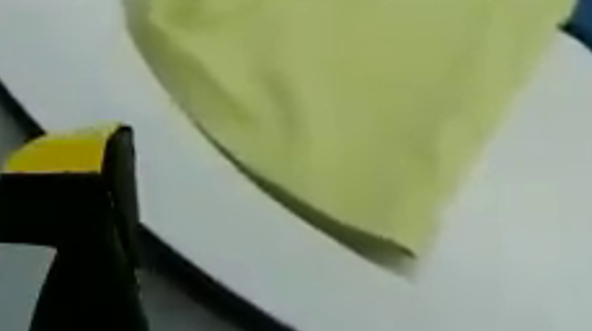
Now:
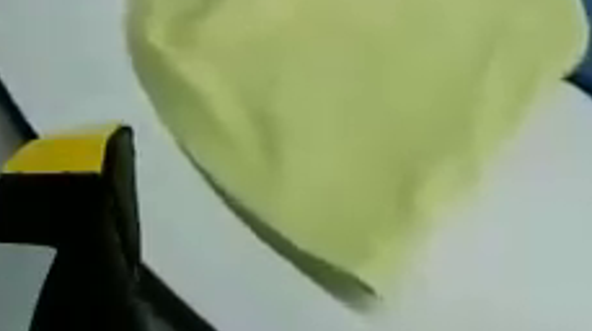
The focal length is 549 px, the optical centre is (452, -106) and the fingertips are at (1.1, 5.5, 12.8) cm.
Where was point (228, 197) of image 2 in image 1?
[249, 171]
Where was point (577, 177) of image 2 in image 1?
[580, 124]
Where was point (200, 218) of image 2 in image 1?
[219, 189]
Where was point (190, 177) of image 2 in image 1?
[208, 154]
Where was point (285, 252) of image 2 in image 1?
[312, 219]
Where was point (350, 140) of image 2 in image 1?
[363, 103]
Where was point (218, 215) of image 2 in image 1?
[239, 187]
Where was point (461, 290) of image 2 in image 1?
[486, 248]
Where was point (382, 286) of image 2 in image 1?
[415, 246]
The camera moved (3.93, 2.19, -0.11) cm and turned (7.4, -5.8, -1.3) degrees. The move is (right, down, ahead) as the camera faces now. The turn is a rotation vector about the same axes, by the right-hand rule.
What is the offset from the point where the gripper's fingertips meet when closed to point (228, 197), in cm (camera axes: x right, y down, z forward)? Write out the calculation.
Same point in image 1: (249, 171)
Lens distortion: too large to triangulate
Depth by eye ≈ 27.1 cm
Right of the camera ≈ -13.3 cm
Down from the camera ≈ 18.1 cm
Offset = (right, down, depth) - fingertips = (-13.3, 18.1, 27.1) - (1.1, 5.5, 12.8) = (-14.4, 12.6, 14.3) cm
Would the fingertips close on that exact spot? no
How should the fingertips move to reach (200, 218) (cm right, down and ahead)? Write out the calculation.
Same point in image 1: (219, 189)
Lens distortion: too large to triangulate
Depth by eye ≈ 25.5 cm
Right of the camera ≈ -14.7 cm
Down from the camera ≈ 19.0 cm
Offset = (right, down, depth) - fingertips = (-14.7, 19.0, 25.5) - (1.1, 5.5, 12.8) = (-15.8, 13.5, 12.7) cm
Would the fingertips close on that exact spot? no
